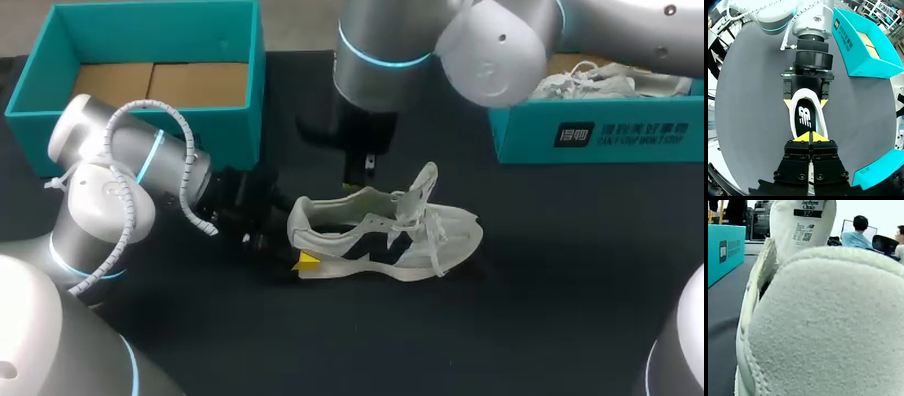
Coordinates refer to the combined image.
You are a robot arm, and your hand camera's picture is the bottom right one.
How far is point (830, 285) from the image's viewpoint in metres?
0.051

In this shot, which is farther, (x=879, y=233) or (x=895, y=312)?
(x=879, y=233)

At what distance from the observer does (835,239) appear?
2.668m

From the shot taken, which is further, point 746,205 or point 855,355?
point 746,205

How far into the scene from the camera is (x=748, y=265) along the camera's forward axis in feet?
2.054

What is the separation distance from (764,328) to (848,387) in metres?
0.029

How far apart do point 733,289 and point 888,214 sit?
135.01 inches

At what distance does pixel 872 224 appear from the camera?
9.854ft

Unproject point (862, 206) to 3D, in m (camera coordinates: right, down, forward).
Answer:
(0.948, -1.634, 2.925)

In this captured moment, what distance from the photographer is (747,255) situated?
2.891ft

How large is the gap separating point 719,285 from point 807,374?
40.3 cm

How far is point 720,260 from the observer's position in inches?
16.86

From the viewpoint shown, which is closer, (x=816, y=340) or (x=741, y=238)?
(x=816, y=340)

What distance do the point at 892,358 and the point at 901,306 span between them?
1.5 centimetres

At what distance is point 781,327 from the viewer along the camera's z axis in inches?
2.03

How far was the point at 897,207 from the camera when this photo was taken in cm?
294.9

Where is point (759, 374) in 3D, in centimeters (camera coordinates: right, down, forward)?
(-1.4, 2.2, 5.2)
